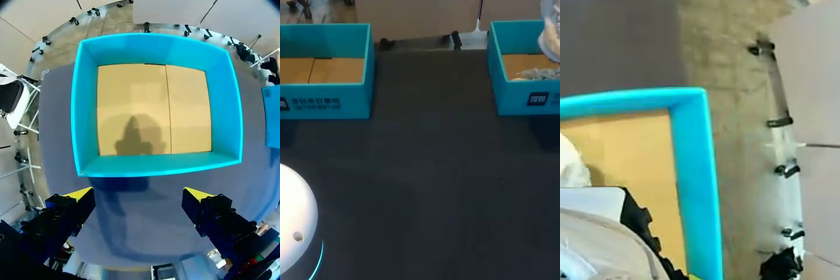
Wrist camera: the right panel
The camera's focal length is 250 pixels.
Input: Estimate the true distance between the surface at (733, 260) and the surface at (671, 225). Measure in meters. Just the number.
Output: 1.209
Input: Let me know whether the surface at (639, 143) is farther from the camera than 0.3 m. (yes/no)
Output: Yes
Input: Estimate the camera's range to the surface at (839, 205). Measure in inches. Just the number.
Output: 52.3
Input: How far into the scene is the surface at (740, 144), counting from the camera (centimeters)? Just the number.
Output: 151.5
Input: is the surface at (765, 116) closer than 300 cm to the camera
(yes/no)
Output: Yes
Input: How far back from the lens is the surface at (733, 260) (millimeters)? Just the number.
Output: 1482
